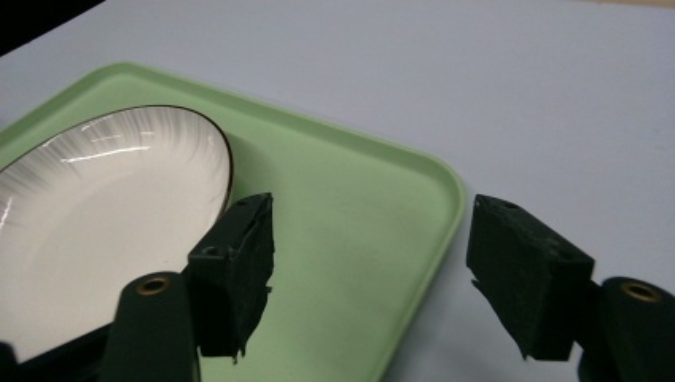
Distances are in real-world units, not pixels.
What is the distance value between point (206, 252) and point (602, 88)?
270 millimetres

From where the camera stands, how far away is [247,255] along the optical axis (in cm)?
7.7

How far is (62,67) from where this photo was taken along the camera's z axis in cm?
38.3

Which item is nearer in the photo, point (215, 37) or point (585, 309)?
point (585, 309)

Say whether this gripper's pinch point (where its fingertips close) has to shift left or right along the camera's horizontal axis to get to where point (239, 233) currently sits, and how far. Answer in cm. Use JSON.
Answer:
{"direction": "left", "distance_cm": 3.1}

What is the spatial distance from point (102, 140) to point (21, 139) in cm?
12.8

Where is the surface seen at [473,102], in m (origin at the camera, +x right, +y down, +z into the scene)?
(0.096, -0.062, 0.240)

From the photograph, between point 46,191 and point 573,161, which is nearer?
point 573,161

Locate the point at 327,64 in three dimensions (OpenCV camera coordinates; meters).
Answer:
(-0.008, -0.110, 0.298)

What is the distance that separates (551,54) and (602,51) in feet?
0.110

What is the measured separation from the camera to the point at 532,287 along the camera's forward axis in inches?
2.89

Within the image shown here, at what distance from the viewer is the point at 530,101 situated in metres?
0.232

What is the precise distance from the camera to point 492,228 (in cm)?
8.9

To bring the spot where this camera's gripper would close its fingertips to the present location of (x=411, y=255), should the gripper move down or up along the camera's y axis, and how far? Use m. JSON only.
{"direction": "down", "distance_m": 0.025}

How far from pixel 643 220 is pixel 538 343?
147mm

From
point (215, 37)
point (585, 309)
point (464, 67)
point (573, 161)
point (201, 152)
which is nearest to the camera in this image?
point (585, 309)

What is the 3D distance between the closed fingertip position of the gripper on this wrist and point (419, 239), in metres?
0.081

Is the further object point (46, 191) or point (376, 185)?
point (46, 191)

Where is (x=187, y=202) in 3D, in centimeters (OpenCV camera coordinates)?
(-9.6, 0.7, 22.2)

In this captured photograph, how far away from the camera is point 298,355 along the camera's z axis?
0.160 metres

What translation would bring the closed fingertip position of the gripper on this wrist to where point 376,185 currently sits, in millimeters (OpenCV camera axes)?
(15, -12, 97)

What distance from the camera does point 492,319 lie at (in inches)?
6.14

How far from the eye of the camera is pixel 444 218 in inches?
7.37

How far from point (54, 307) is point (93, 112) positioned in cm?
19.3

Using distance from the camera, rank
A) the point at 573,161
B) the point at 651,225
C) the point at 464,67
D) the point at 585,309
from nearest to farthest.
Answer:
the point at 585,309 → the point at 651,225 → the point at 573,161 → the point at 464,67

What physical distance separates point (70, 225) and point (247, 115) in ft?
0.470

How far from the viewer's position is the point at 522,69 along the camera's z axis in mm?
252
